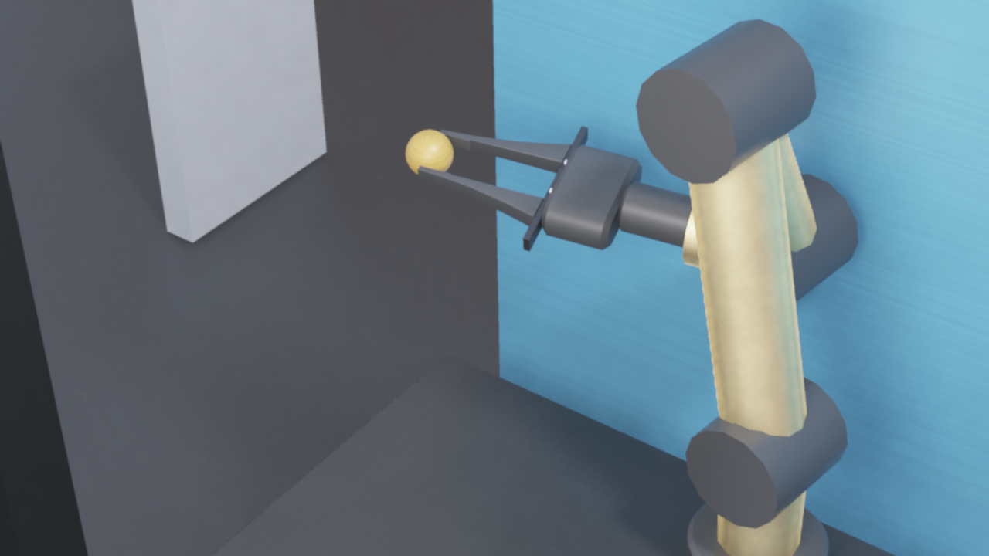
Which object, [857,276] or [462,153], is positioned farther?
[462,153]

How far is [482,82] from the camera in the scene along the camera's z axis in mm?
3786

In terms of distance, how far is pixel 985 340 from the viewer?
1.417 m

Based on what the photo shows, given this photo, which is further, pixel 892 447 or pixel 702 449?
pixel 892 447

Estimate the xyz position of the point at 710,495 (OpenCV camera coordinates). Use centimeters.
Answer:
(16.6, 16.7, 136.8)

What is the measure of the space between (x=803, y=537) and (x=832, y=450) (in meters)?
0.099

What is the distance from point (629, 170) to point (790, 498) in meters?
0.299

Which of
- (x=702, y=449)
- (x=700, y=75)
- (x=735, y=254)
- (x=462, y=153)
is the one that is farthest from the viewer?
(x=462, y=153)

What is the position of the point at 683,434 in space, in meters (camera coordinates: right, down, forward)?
(0.178, 0.148, 1.684)

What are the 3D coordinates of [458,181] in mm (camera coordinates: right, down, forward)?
(-30, -80, 1467)

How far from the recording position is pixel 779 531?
138.0 centimetres

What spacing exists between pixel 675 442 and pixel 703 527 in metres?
0.267

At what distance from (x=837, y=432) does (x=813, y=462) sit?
33mm

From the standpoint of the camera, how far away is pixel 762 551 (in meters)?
1.389

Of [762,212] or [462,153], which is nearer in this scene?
[762,212]

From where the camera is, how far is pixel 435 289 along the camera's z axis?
3.196 m

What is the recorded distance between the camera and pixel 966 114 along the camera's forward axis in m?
1.324

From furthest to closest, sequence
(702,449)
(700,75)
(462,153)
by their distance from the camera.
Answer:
(462,153)
(702,449)
(700,75)

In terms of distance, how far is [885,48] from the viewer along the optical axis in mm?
1338

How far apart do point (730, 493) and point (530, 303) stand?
42.2cm

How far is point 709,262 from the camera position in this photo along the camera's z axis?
1272 mm

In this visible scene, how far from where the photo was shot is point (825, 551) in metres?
1.412

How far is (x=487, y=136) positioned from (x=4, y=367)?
1.589 meters
